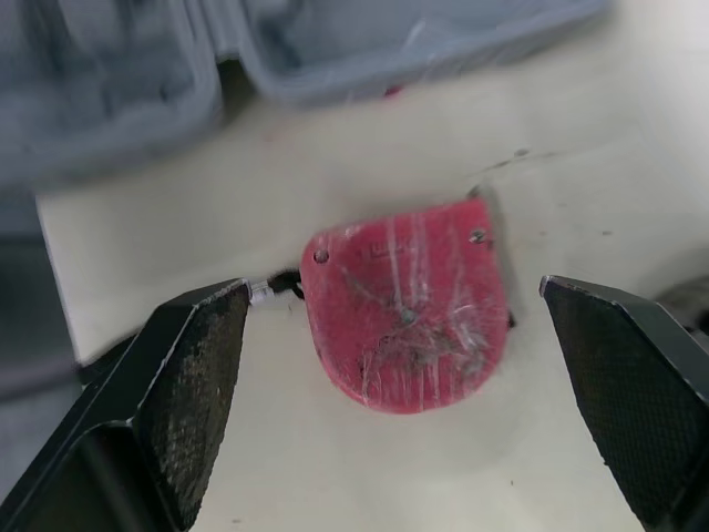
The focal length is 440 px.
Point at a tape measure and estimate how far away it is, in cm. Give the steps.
Location: (410, 305)
Opposite edges: (388, 216), (430, 410)
Span in the image = sqrt((430 - 388)**2 + (410 - 216)**2) = 198 px
Real span ~ 5.2 cm
Distance = focal length * real span / span in the image = 440 * 5.2 / 198 = 11.6 cm
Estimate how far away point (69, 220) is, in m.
0.14
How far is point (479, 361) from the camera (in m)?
0.11
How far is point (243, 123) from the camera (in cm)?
14.3
